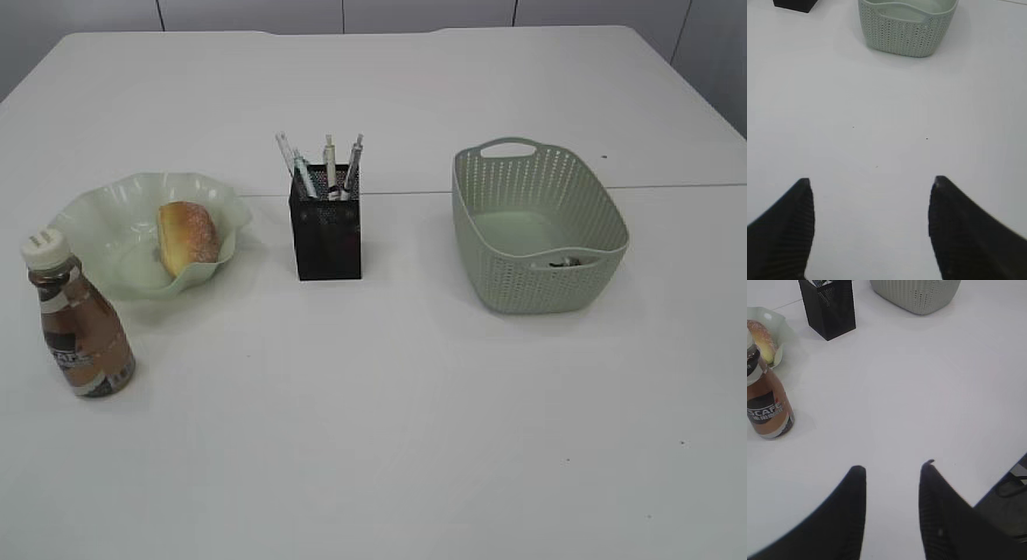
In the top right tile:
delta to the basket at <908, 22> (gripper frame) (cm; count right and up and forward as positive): +6.2, +2.7, +35.2
